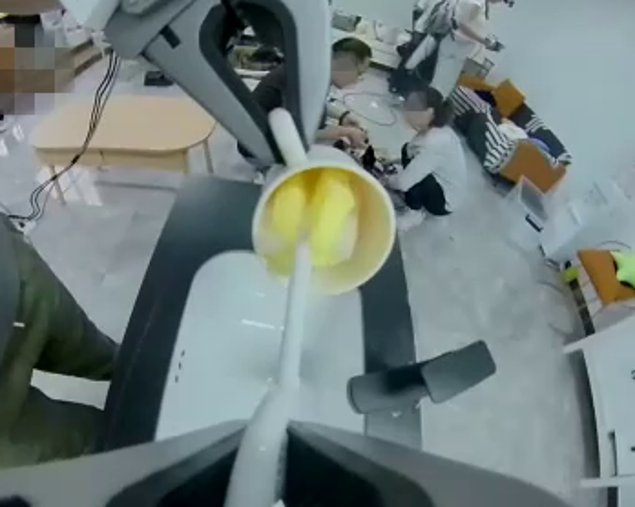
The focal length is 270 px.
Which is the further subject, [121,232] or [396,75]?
[396,75]

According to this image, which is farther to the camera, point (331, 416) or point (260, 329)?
point (260, 329)

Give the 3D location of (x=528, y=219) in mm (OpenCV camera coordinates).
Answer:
(1657, -299, 1946)

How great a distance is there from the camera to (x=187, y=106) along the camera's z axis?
1.28m

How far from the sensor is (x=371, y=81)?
3367 millimetres

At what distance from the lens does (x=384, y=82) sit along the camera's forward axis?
342.5 centimetres

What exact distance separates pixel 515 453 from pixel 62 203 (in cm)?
312.2

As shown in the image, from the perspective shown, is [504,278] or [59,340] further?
[504,278]

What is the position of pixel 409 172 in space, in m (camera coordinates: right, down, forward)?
(0.513, -0.454, 1.508)

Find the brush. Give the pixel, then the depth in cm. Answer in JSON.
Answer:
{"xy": [260, 469], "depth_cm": 7.5}

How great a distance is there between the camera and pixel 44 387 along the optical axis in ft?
2.66

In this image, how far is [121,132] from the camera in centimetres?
107.4

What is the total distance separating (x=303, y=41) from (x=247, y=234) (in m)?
0.44

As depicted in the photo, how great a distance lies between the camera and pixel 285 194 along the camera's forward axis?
0.17 m

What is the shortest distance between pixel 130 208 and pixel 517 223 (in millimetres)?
2806

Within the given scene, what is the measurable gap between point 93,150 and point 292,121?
1.39 m

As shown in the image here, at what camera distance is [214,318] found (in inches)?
16.91

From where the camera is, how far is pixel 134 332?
14.67 inches
